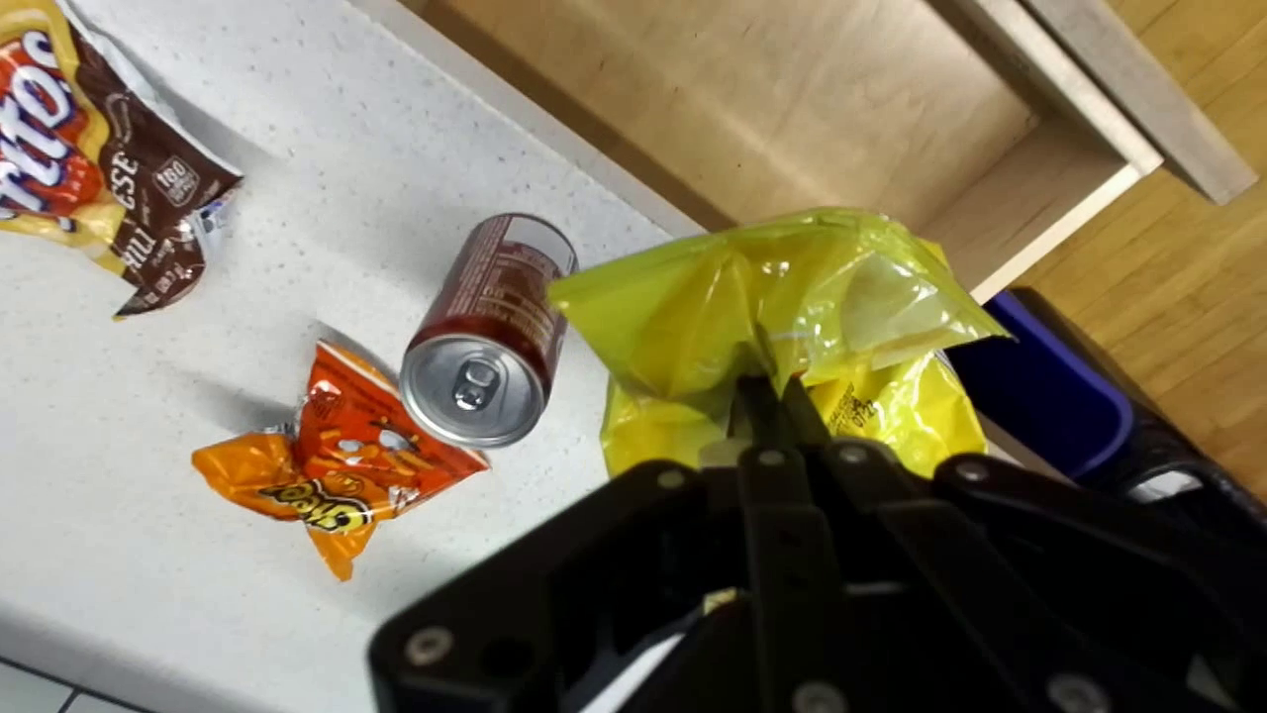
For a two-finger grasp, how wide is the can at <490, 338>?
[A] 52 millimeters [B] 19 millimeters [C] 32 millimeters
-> A
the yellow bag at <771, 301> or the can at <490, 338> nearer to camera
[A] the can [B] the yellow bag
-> B
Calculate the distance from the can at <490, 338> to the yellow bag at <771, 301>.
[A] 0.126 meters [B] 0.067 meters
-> A
